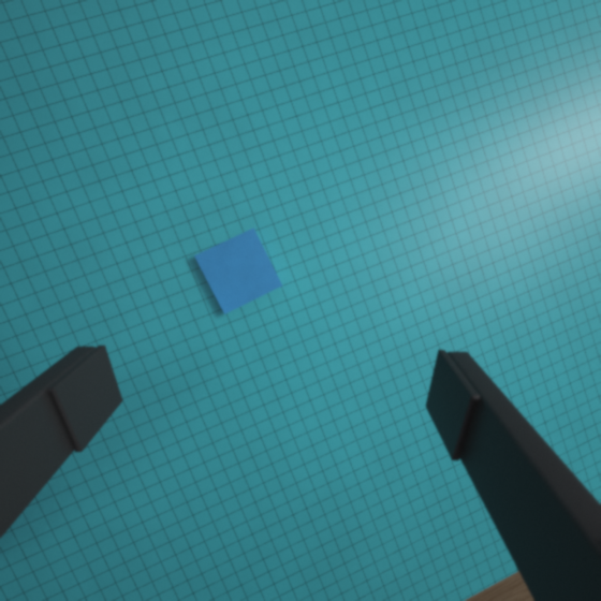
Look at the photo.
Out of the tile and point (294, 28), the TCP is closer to the tile.
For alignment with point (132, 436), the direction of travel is left.
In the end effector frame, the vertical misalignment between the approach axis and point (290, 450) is 13cm down.
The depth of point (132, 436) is 20cm.
